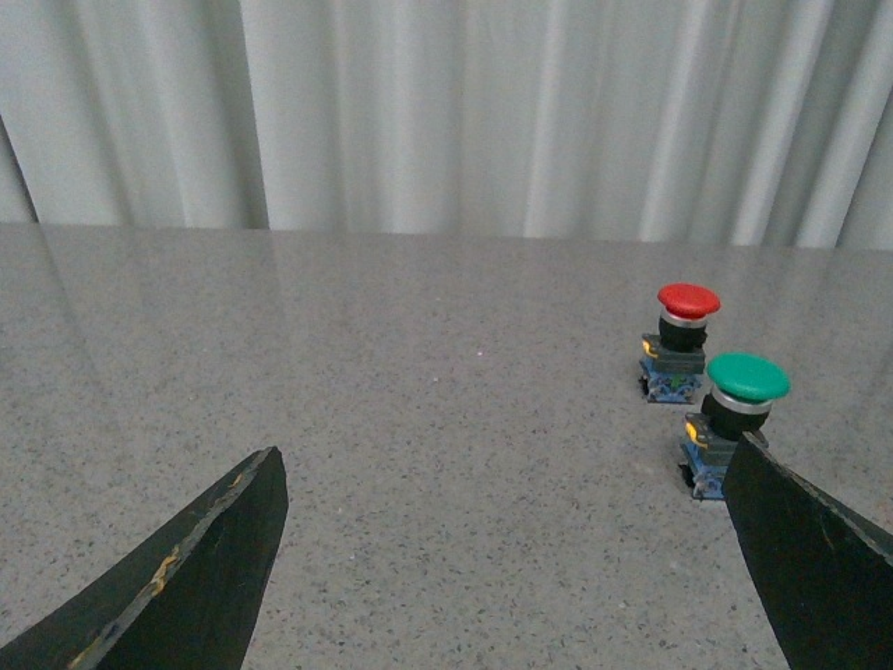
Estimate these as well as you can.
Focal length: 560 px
Q1. Tell me how far the end effector's fingertips are from the red-capped button seen at column 687, row 300.
A1. 28.8 cm

Q2. What lateral correction lines the TCP up with the green-capped button seen at column 748, row 377?
A2. Right: 13.8 cm

Q3. tcp to the green-capped button seen at column 748, row 377 along the approach axis, how far
A3. 14.7 cm

